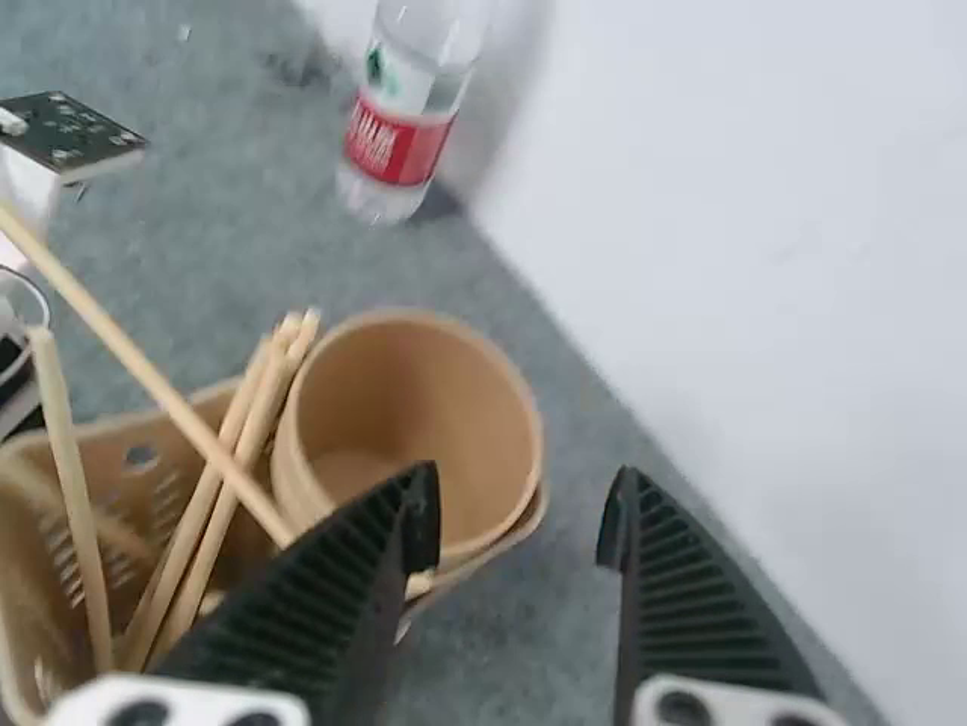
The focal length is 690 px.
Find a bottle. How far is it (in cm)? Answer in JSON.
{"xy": [425, 44], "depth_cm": 38.3}
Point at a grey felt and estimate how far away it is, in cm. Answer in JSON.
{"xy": [216, 238], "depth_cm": 42.5}
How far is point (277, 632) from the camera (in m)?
0.09
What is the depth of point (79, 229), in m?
0.40
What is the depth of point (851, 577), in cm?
41.3
